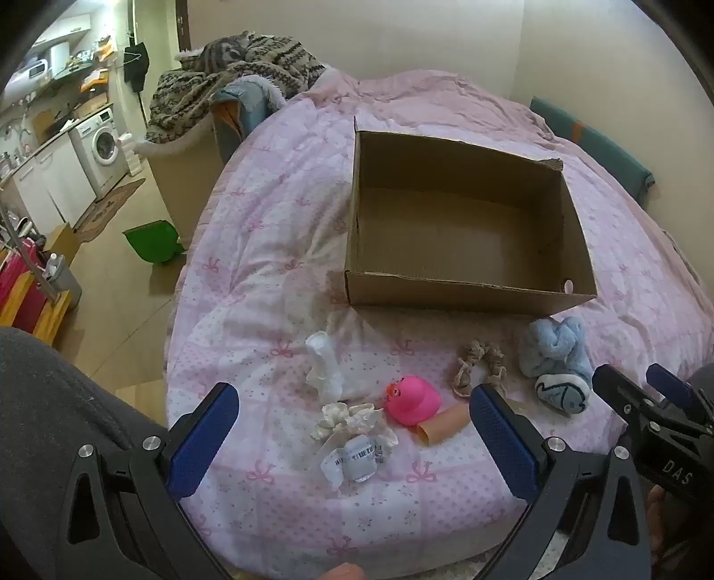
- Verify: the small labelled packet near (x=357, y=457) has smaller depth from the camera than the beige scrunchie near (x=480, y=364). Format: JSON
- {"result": true}
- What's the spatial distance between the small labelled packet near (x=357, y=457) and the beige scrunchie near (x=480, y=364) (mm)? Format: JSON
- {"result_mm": 164}
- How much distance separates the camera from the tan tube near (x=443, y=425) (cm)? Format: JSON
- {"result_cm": 21.2}
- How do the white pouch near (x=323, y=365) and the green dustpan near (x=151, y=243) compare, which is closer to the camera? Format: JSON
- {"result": "white pouch"}
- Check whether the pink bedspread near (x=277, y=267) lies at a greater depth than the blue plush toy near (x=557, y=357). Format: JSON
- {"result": true}
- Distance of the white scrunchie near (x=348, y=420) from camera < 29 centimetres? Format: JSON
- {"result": true}
